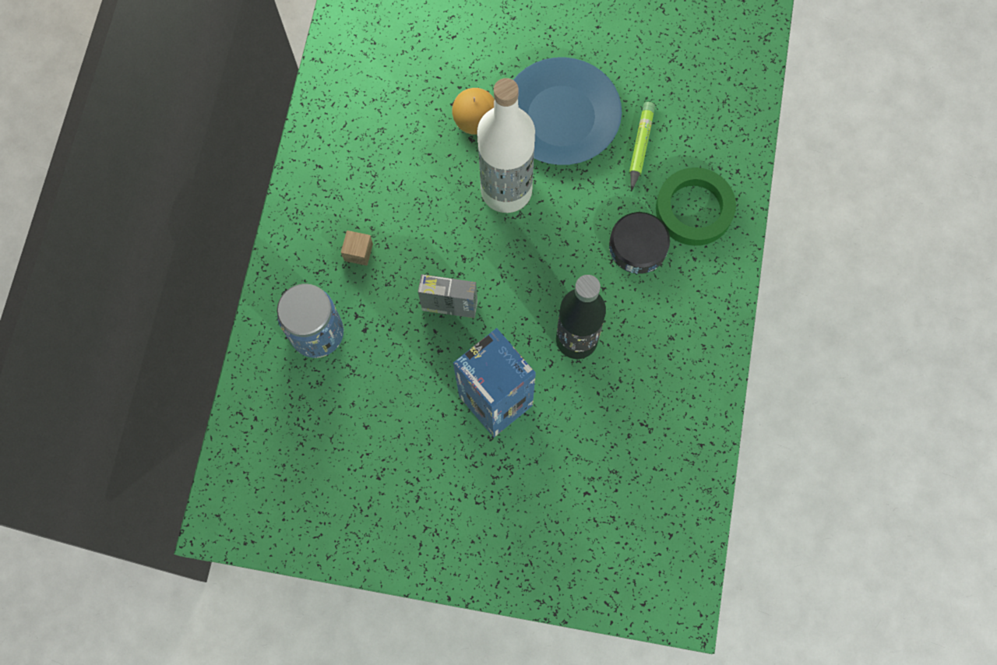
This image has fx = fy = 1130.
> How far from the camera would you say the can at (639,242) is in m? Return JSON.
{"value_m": 1.61}
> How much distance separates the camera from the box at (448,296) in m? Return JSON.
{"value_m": 1.54}
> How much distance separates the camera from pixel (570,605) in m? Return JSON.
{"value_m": 1.50}
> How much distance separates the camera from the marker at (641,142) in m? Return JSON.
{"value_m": 1.67}
